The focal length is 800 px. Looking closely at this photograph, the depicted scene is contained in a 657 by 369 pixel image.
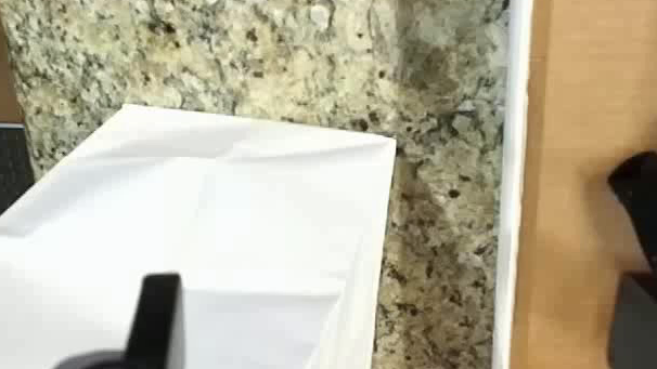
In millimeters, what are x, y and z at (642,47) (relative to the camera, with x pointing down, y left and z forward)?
(-61, -139, 375)

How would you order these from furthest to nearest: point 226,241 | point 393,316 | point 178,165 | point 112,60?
1. point 393,316
2. point 112,60
3. point 178,165
4. point 226,241

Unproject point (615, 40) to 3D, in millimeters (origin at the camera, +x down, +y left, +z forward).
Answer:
(-64, -128, 375)

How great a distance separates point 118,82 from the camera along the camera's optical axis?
423 millimetres

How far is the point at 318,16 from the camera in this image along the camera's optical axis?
1.285 feet

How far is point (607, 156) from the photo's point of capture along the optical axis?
39.9cm

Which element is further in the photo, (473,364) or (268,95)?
(473,364)

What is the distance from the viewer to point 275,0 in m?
0.391

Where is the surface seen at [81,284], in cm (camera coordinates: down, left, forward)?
(3.7, 9.1, 28.6)

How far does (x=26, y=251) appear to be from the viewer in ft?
0.963

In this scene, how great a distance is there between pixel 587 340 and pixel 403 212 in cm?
12.3

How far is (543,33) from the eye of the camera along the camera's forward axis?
1.240 ft

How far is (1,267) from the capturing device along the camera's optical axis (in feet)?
0.928

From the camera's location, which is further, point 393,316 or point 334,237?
point 393,316

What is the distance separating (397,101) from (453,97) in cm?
2.7

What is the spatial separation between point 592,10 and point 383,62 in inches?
3.76

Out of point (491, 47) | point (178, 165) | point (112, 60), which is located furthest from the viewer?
point (112, 60)

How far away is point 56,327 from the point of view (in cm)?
26.6

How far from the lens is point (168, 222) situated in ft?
1.048

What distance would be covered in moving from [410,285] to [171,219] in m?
0.174

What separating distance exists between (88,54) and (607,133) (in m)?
0.265

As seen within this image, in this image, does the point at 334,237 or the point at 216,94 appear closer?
the point at 334,237

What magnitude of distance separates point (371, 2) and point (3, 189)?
50.46 inches
